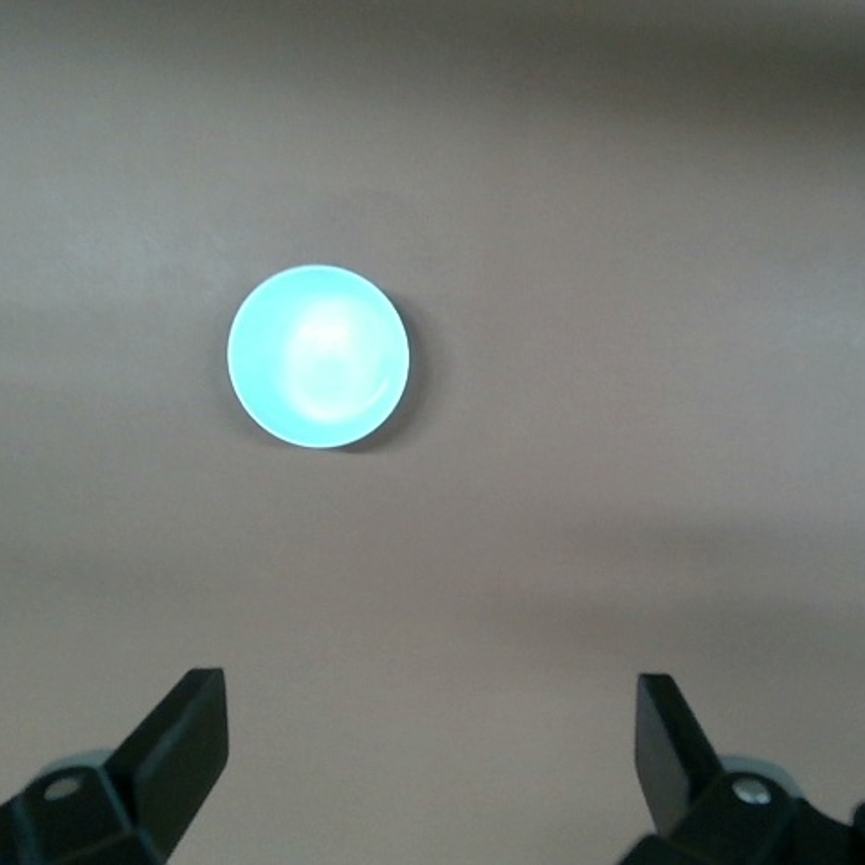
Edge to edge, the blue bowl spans 121 mm.
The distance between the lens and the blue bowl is 498 mm.
